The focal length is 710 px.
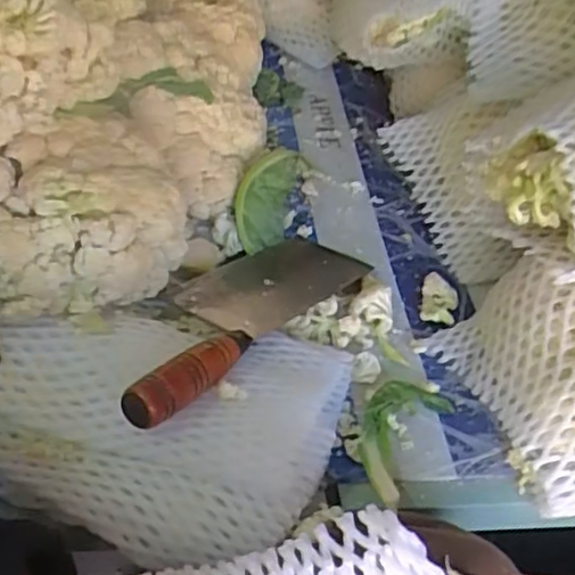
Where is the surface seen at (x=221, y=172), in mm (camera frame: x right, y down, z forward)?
(-56, -96, 596)

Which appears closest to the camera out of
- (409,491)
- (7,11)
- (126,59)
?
(7,11)

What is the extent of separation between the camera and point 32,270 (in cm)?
41.6

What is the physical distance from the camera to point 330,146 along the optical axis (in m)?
0.762

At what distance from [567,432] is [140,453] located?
26.3cm

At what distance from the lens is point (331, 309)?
53.9cm

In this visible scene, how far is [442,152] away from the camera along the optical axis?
66.0cm

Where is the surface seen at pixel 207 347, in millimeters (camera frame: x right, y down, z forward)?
(-50, 38, 436)

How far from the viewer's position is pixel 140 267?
462mm

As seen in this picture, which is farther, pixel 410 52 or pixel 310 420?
pixel 410 52

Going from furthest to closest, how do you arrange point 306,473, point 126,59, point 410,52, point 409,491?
point 410,52, point 126,59, point 409,491, point 306,473

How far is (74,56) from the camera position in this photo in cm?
42.9

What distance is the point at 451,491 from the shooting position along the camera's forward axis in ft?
1.559

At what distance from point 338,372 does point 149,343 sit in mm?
135

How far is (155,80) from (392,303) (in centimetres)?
26.3

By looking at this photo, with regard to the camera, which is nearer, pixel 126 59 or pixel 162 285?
pixel 162 285

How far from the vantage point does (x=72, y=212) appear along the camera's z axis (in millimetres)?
417

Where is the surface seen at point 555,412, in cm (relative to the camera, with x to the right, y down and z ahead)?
(16.8, 8.0, 45.8)

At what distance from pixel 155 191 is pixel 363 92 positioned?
17.13 inches

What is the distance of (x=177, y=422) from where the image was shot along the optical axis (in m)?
0.409

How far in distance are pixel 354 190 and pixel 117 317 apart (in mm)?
310

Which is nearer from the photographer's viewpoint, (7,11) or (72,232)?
(7,11)

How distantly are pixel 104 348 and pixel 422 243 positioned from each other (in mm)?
333
